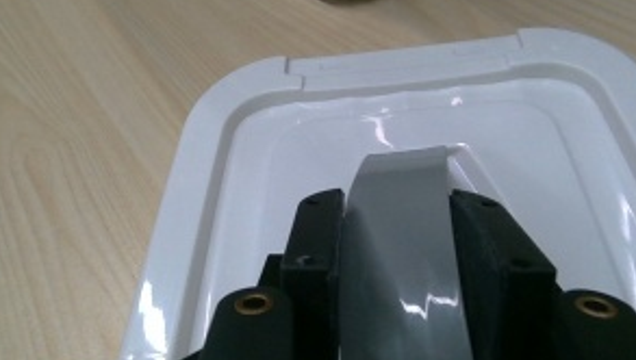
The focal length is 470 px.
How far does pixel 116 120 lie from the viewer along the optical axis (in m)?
0.215

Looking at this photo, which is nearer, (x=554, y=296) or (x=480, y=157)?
(x=554, y=296)

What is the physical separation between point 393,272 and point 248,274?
2.86 inches

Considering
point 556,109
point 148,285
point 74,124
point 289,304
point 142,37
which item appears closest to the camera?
point 289,304

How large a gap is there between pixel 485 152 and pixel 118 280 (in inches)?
5.33

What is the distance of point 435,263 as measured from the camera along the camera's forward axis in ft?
0.274

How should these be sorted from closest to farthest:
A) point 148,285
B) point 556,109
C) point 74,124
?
point 148,285
point 556,109
point 74,124

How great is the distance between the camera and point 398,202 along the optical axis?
0.314 ft

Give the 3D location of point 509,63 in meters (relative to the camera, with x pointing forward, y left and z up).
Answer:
(0.184, -0.076, 0.046)

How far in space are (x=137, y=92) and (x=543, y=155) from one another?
17.6 cm

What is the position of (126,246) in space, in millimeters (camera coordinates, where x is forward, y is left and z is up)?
(172, 68, -24)

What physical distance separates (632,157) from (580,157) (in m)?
0.016

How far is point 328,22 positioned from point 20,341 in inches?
7.04

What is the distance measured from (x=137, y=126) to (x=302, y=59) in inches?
3.04

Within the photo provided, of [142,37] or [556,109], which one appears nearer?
[556,109]

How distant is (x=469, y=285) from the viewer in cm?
8.2

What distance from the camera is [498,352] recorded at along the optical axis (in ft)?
0.231

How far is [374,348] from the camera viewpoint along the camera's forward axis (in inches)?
3.05

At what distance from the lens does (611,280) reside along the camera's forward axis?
0.433 ft

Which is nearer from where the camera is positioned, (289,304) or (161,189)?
(289,304)

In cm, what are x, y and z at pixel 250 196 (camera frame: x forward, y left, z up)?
(17.0, 2.4, -0.6)

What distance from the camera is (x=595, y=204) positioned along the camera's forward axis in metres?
0.147

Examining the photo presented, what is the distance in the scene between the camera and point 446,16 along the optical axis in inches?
8.51
